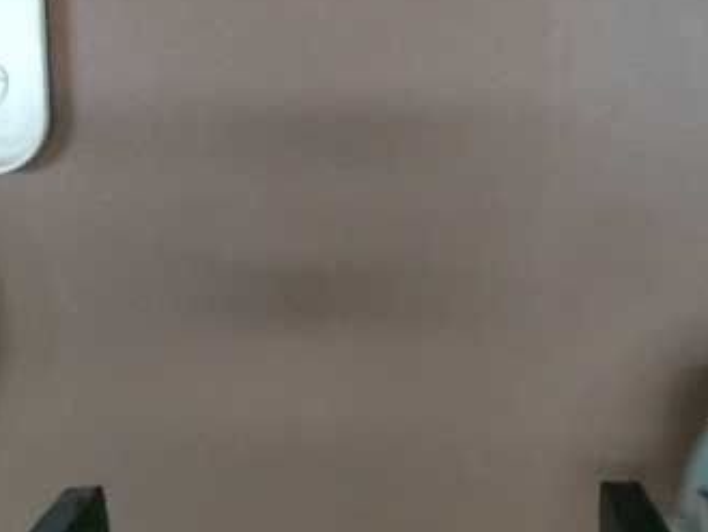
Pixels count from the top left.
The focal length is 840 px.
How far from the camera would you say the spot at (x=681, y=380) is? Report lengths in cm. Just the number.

43.2

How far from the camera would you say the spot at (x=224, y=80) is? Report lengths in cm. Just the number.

45.1

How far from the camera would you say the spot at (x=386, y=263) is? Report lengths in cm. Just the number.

45.4

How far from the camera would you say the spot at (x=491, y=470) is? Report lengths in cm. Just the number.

46.6

